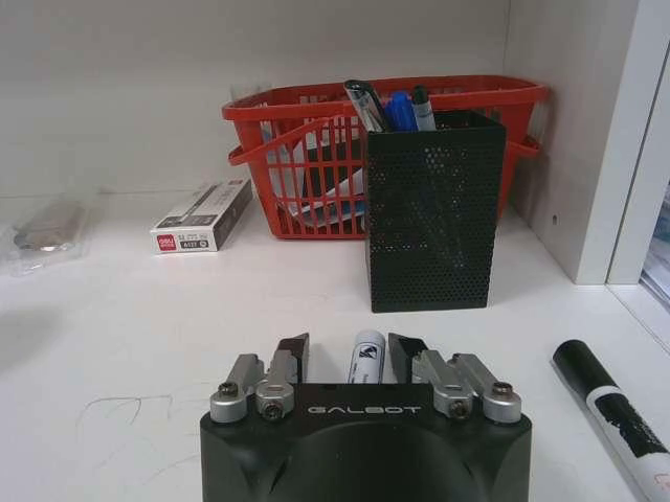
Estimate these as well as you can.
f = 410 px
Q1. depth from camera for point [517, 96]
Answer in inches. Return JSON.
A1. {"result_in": 10.8}

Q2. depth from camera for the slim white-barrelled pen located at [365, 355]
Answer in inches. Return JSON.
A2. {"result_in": 7.8}

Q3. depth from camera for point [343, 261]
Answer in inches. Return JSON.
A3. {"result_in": 12.6}

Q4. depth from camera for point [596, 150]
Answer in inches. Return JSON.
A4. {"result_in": 9.4}

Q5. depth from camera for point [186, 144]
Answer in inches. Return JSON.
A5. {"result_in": 19.7}

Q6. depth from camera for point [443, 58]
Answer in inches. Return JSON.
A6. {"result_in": 16.7}

